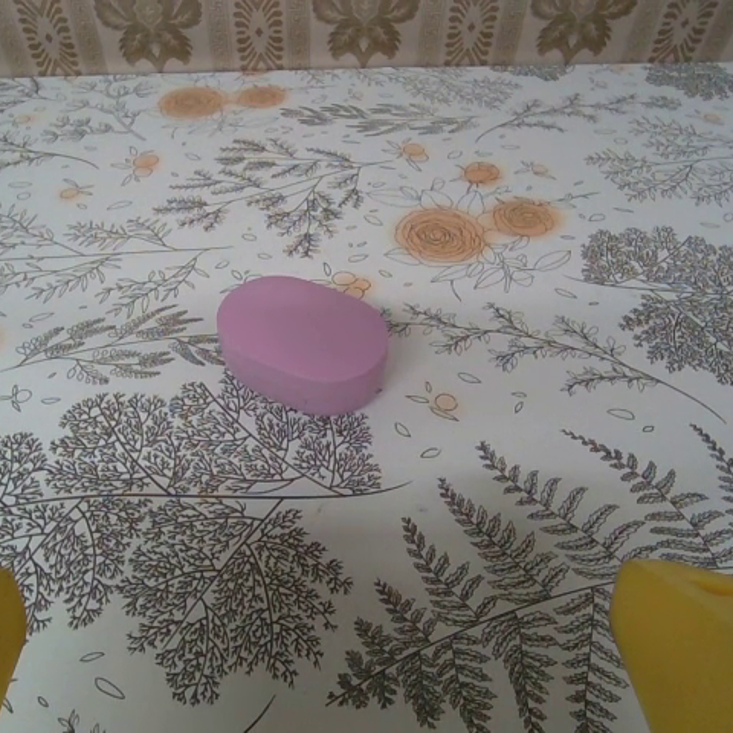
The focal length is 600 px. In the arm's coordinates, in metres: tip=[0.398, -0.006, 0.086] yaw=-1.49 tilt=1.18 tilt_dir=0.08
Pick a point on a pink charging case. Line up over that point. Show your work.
Pink charging case: at (303, 341)
Going straight down, the gripper lands at: (324, 706)
Error right in the picture ≈ -0.003 m
Error up in the picture ≈ 0.101 m
Picture right, in the arm's axes = (cos(yaw), sin(yaw)) = (cos(-1.49), sin(-1.49)) = (0.081, -0.997)
Picture up, in the arm's axes = (-sin(yaw), cos(yaw)) = (0.997, 0.081)
Move = error right * picture right + error up * picture up = -0.003 * (0.081, -0.997) + 0.101 * (0.997, 0.081) = (0.100, 0.011) m
Goal = tip + move = (0.398, -0.006) + (0.100, 0.011) = (0.498, 0.005) m
Distance to move = sqrt(0.100^2 + 0.011^2) = 0.101 m
Lined up before the move (within 0.02 m)? 0.101 >= 0.02, so no
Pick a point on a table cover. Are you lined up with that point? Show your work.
Table cover: at (582, 458)
Going straight down, the gripper lands at: (324, 706)
Error right in the picture ≈ 0.086 m
Error up in the picture ≈ 0.068 m
Picture right, in the arm's axes = (cos(yaw), sin(yaw)) = (cos(-1.49), sin(-1.49)) = (0.081, -0.997)
Picture up, in the arm's axes = (-sin(yaw), cos(yaw)) = (0.997, 0.081)
Move = error right * picture right + error up * picture up = 0.086 * (0.081, -0.997) + 0.068 * (0.997, 0.081) = (0.075, -0.080) m
Goal = tip + move = (0.398, -0.006) + (0.075, -0.080) = (0.473, -0.086) m
Distance to move = sqrt(0.075^2 + (-0.080)^2) = 0.110 m
Lined up (within 0.02 m)? 0.110 >= 0.02, so no
